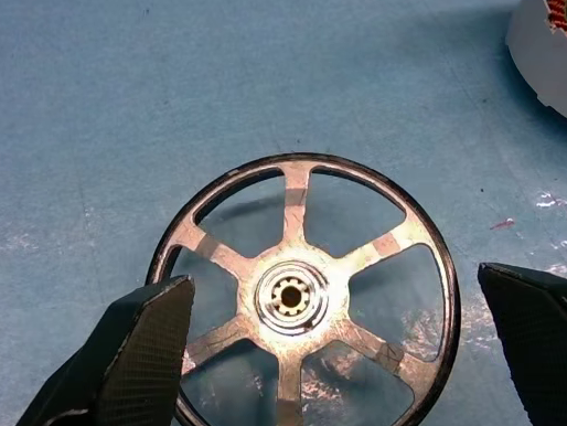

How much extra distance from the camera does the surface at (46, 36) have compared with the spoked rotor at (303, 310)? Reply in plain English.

Depth difference is 2.9 in.

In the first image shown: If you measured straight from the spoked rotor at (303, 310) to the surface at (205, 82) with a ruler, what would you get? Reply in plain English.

~4.3 in

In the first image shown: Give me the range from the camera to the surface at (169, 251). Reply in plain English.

Roughly 4.7 in.

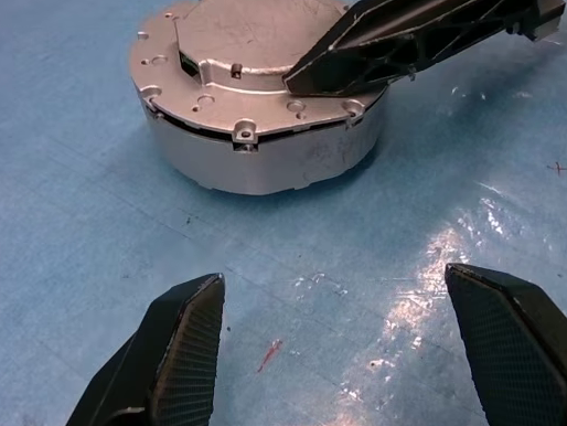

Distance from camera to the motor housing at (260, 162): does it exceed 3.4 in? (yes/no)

yes

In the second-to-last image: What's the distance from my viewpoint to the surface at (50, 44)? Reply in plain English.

About 6.9 in from the camera.

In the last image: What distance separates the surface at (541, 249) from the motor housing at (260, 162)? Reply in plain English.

roughly 3.8 in

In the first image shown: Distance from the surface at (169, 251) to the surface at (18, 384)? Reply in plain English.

It's about 2.3 in.

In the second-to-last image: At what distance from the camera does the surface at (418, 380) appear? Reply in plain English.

Close to 4.0 in.

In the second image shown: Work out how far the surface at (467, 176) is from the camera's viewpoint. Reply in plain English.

Looks like 6.3 in.

